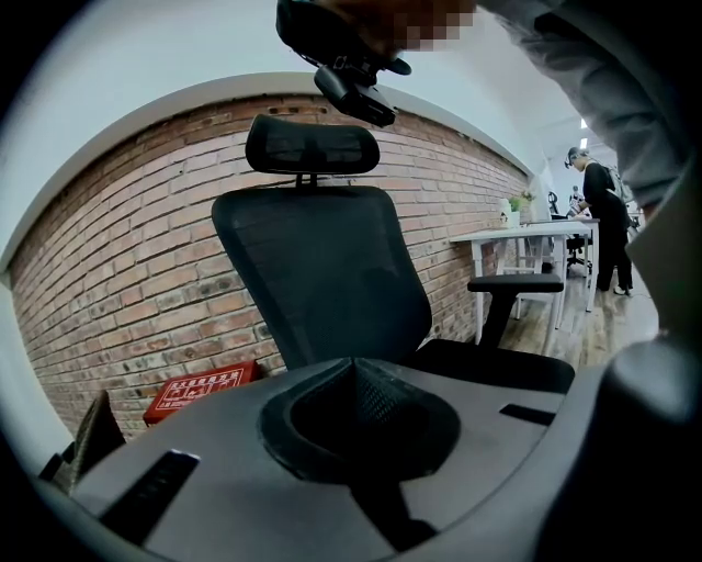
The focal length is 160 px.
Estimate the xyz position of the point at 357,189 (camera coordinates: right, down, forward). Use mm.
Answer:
(21, -289, 504)

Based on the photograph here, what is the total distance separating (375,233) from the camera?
49.9cm

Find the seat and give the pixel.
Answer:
[495,369]

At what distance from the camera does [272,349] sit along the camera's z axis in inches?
21.60

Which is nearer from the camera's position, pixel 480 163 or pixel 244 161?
pixel 244 161

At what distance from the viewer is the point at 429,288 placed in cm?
83.8

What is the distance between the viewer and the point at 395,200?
0.69 m

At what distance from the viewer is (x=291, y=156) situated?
374 millimetres

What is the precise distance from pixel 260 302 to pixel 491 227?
5.099 ft

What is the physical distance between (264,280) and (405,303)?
0.40m

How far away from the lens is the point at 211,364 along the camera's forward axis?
453 mm

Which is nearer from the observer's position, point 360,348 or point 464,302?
point 360,348

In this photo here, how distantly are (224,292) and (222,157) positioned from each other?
1.619ft

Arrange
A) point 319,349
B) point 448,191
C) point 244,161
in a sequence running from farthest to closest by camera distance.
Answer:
point 448,191
point 244,161
point 319,349

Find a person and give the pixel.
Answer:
(604, 218)

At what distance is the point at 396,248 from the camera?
526 millimetres

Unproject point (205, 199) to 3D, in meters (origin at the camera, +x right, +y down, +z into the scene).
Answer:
(-0.504, -0.272, 0.433)

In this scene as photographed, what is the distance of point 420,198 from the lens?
0.74 meters

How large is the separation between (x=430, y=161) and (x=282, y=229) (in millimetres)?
871
